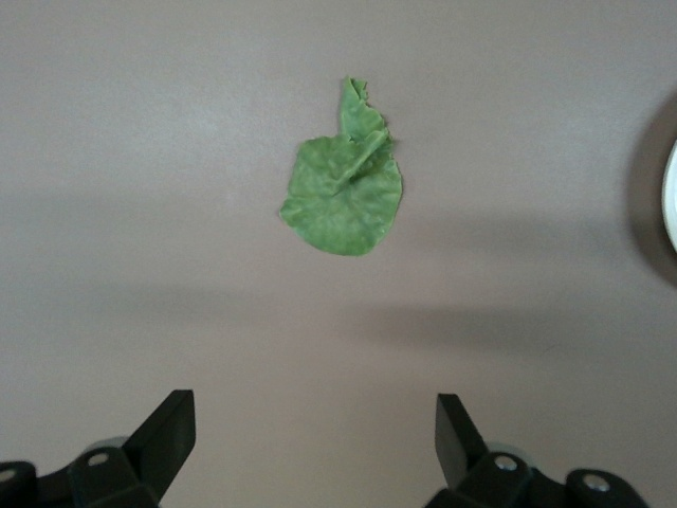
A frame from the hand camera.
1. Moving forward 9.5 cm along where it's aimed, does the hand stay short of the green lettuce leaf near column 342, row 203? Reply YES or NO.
YES
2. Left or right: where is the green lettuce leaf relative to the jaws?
right
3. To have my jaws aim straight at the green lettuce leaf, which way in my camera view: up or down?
up
